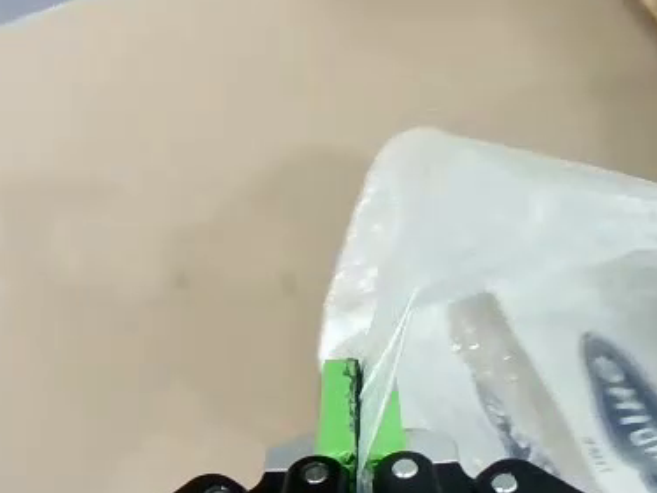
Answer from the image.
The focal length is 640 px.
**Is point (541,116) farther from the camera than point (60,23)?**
yep

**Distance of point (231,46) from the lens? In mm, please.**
346

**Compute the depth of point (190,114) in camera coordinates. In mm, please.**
343

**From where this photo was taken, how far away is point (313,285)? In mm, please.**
356

